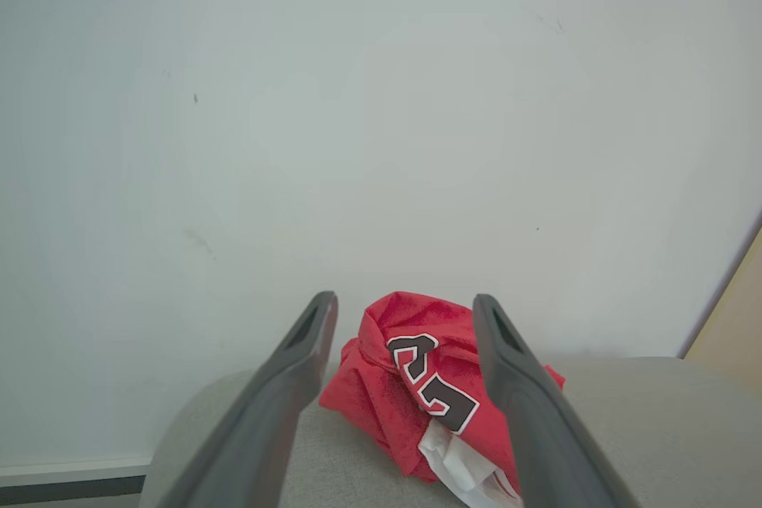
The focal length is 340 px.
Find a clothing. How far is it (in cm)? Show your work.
Position in the image: (407, 379)
Opposite edges: (415, 475), (439, 299)
Size in pixels = sqrt((439 - 415)**2 + (475 - 299)**2) = 178 px
Real size ~ 14.5 cm
Distance = focal length * real size / size in pixels = 340 * 14.5 / 178 = 27.7 cm
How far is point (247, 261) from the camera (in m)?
0.460
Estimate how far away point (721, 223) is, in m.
0.853
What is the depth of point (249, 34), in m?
0.360
